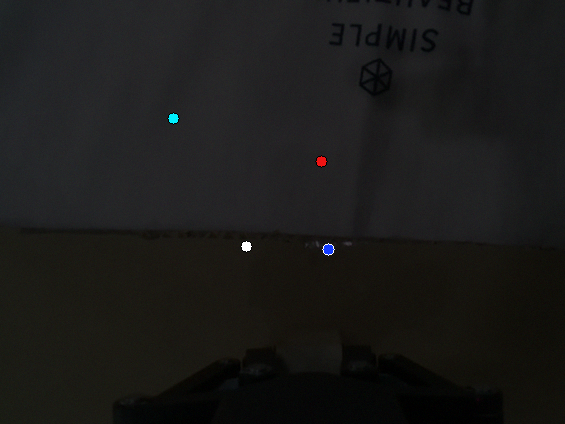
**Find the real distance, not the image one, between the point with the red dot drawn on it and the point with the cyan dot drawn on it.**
Roughly 8.0 cm in a straight line.

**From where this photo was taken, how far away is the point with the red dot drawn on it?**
Estimated at 26.9 cm.

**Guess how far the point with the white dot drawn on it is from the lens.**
27.1 cm, roughly.

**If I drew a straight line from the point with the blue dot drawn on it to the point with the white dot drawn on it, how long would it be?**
approx 4.2 cm

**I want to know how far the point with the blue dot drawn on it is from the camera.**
Somewhere near 26.7 cm.

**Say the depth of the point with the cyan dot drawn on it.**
It's roughly 27.8 cm from the lens.

